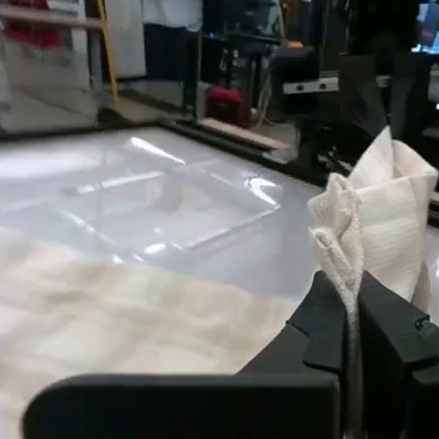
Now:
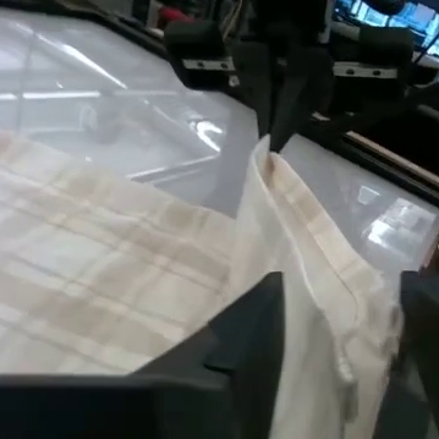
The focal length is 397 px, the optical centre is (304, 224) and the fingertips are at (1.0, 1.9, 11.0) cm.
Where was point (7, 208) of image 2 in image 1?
[116, 331]
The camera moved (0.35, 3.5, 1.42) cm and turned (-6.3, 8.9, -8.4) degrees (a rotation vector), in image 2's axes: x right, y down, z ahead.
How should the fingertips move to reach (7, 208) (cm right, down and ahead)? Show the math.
Match in image 1: (116, 331)
Lens distortion: small
With the camera's turn undone = (116, 331) rotated by (6.3, -8.9, 8.4) degrees = (27, 258)
Parallax in y = 258 - 208 = 50 px
Pixels from centre = 258 - 224 = 34 px
Depth = (focal length × move down - pixels from centre × move ahead) / parallax = (397 × 3.5 - 34 × 1.42) / 50 = (1389.5 - 48.28) / 50 = 1341.22 / 50 = 26.8 cm
Right of the camera ≈ -20.3 cm
Down from the camera ≈ -1.1 cm
From the fingertips = (right, down, depth) - fingertips = (-20.3, -1.1, 26.8) - (1.0, 1.9, 11.0) = (-21.3, -3.0, 15.8) cm
If I closed now, would that point be between the fingertips? no
